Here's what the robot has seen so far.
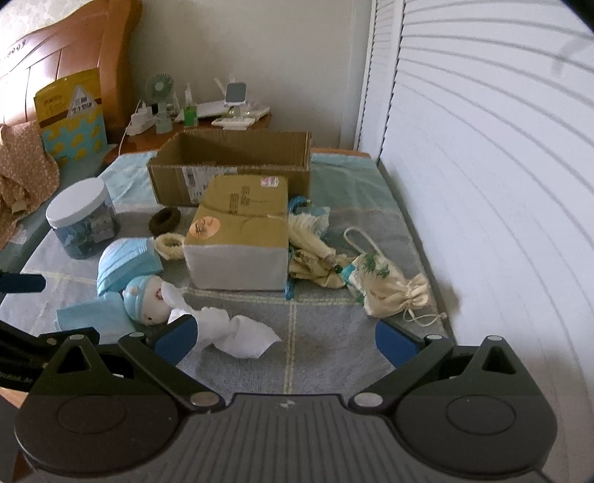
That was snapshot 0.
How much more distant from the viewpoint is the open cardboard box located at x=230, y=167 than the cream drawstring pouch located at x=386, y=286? Relative to the cream drawstring pouch located at x=386, y=286, the open cardboard box located at x=230, y=167 is further back by 3.4 inches.
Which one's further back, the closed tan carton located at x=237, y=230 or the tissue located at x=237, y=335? Given the closed tan carton located at x=237, y=230 and the tissue located at x=237, y=335, the farther one from the lens is the closed tan carton.
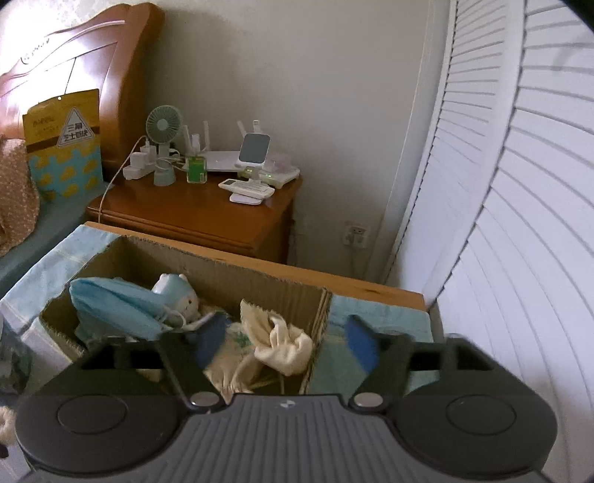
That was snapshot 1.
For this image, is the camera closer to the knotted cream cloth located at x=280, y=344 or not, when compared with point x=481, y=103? yes
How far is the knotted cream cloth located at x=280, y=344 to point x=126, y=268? The real-world distance between the knotted cream cloth located at x=280, y=344 and point x=126, y=268 is approximately 8.0 inches.
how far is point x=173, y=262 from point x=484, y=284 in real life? In the real scene, point x=484, y=284 and point x=173, y=262 are separated by 12.5 inches, point to point.
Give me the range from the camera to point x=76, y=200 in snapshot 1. Point x=76, y=200 in snapshot 1 is at a depth of 23.5 inches.
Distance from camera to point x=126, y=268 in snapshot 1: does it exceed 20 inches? no
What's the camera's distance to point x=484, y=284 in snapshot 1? Point x=484, y=284 in snapshot 1 sits 9.4 inches from the camera.
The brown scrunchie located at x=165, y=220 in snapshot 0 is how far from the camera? The camera is separated from the brown scrunchie located at x=165, y=220 in snapshot 0 by 13.6 inches.
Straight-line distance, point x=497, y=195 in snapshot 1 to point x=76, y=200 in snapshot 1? Measured point to point, point x=497, y=195 in snapshot 1 and point x=76, y=200 in snapshot 1 are 36.0 inches apart.
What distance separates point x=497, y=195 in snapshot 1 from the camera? By my estimate, point x=497, y=195 in snapshot 1 is 9.5 inches from the camera.
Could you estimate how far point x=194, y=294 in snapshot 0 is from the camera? Measured from the camera, point x=194, y=294 in snapshot 0 is 10.3 inches away.
